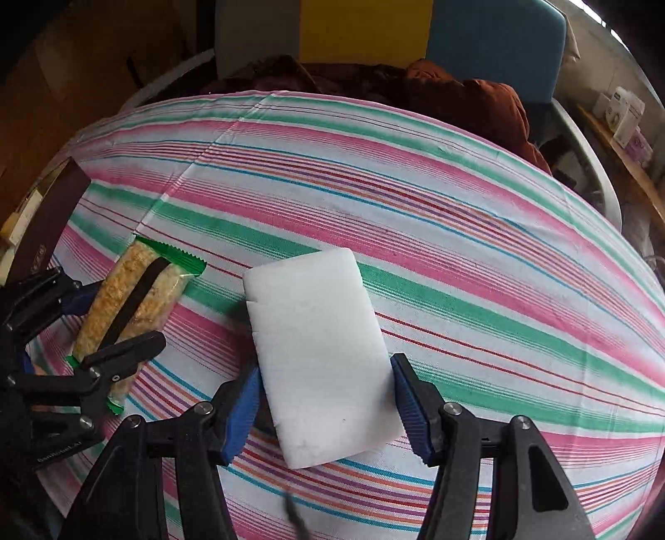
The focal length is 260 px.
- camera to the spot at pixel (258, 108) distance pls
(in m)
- 0.220 meters
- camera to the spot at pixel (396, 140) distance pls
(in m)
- 0.187 meters
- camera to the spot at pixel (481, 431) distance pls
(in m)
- 0.060 meters
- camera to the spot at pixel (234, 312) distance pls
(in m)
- 0.133 meters
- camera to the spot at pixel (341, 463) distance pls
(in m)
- 0.101 meters
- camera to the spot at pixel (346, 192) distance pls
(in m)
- 0.164 meters
